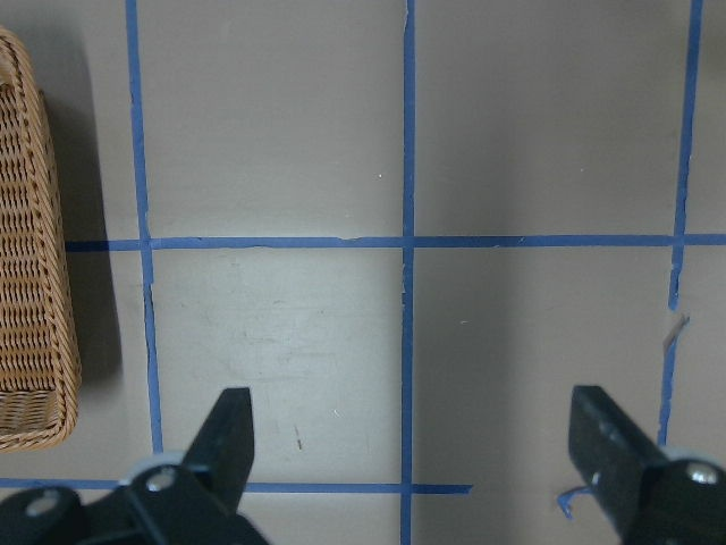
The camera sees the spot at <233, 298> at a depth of 48.4 centimetres.
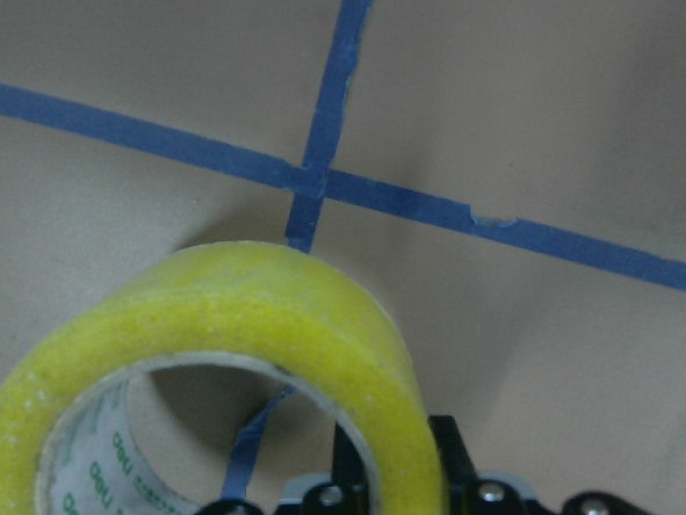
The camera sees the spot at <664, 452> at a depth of 20.4 centimetres.
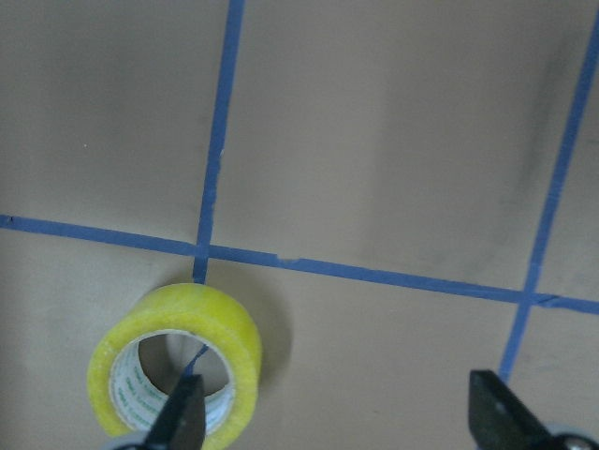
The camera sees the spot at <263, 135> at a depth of 30.1 centimetres.
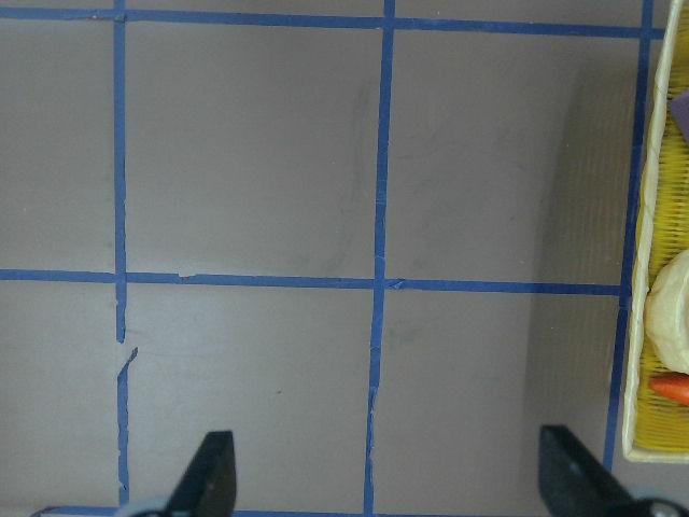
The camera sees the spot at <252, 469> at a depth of 49.4 centimetres.
